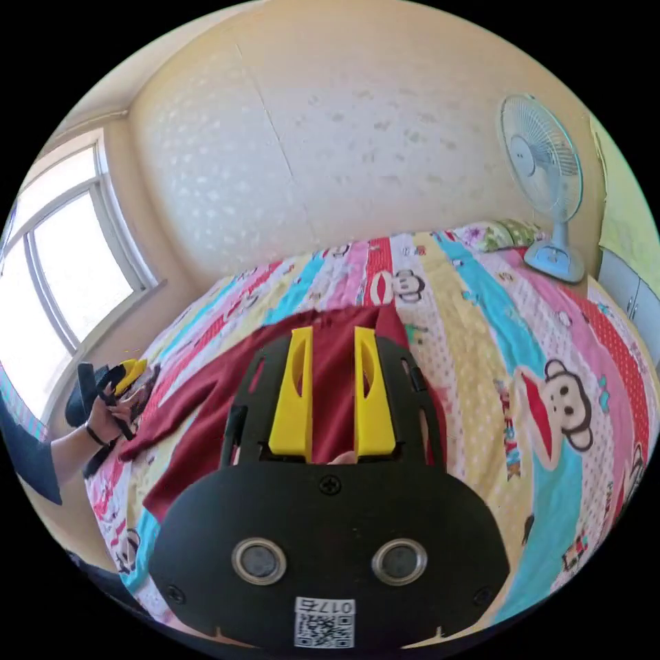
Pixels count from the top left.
Of the point at (399, 173) and the point at (190, 243), the one nearer the lens is the point at (399, 173).
Taking the point at (269, 406) as the reference, the point at (424, 221) is farther away by 691 millimeters.
The photo places the point at (276, 477) at a depth of 45 millimeters.
